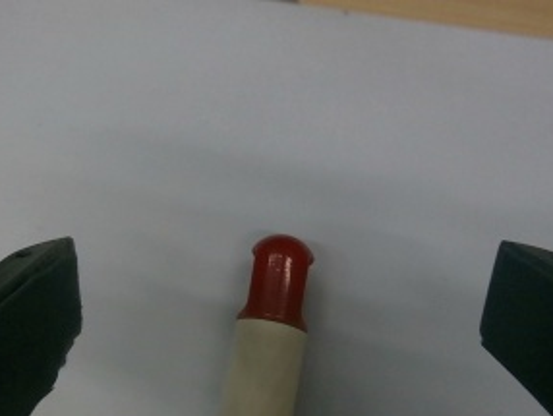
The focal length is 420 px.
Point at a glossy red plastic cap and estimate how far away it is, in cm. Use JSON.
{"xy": [285, 258], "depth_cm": 13.8}
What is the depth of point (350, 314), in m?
0.150
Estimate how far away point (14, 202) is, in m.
0.174
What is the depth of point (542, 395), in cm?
7.5
